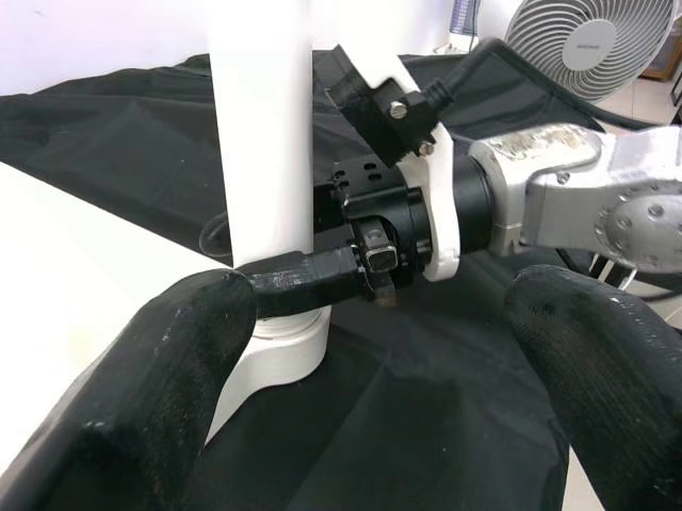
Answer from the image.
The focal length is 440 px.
estimated depth of the standing fan near (597, 44): 0.55 m.
the spot at (196, 363) z distance from camera: 0.07 m.
camera depth of the spot at (305, 300): 0.20 m.
range to the spot at (336, 214): 0.23 m.
straight-line distance the spot at (638, 139) to the standing fan near (597, 44): 0.45 m.
